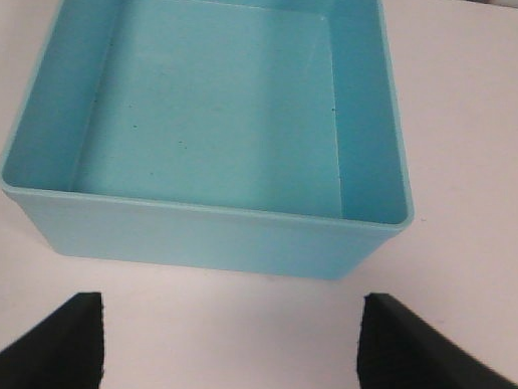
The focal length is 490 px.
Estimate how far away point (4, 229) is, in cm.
36.3
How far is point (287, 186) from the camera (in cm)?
40.1
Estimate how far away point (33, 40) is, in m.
0.458
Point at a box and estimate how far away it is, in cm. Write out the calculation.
Position in the image: (204, 235)
Endpoints: (16, 129), (399, 129)
Span in the image = 399 − 16 = 383 px
Actual span ≈ 23.5 cm
Distance = focal length × actual span / span in the image = 490 × 23.5 / 383 = 30.1 cm
